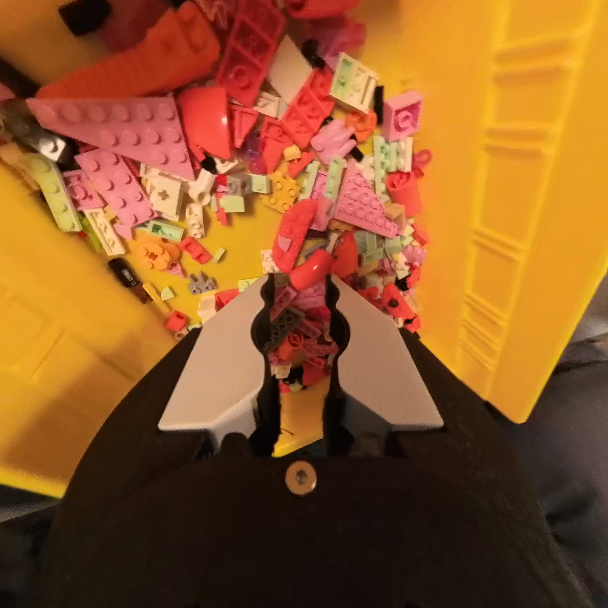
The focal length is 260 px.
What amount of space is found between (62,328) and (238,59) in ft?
0.437

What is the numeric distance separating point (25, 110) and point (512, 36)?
0.581 ft

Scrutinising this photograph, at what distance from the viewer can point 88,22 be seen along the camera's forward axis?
9.0cm

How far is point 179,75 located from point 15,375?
12.4 cm

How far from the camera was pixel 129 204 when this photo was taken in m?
0.121

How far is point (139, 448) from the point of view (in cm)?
5.8

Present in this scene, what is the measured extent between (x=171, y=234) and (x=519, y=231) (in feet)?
0.557

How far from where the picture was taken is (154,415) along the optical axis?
0.214 feet

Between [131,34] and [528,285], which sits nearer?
[131,34]

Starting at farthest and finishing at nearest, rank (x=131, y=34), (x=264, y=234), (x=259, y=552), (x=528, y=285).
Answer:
(x=264, y=234) > (x=528, y=285) > (x=131, y=34) > (x=259, y=552)

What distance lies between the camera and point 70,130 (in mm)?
99

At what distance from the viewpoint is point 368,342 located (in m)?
0.089

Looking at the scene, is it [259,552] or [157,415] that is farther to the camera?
[157,415]

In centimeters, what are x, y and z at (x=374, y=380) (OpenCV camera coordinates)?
(2.1, 2.2, 7.5)

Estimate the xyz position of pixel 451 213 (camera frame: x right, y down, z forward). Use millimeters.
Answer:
(82, -50, 142)

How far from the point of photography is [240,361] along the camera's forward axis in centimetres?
8.1

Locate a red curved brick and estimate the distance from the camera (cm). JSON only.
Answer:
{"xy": [309, 269], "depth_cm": 15.5}

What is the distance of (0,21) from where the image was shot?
0.084m
